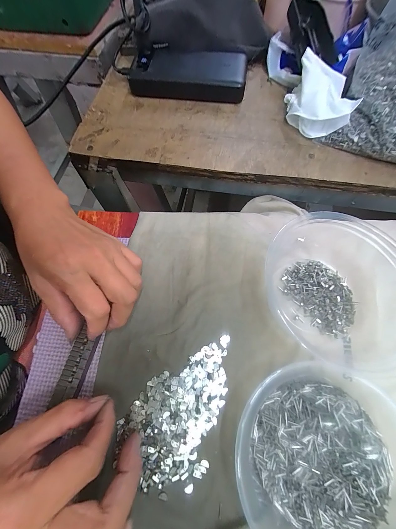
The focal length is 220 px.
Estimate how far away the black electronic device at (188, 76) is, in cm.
29.7
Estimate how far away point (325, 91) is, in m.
0.232
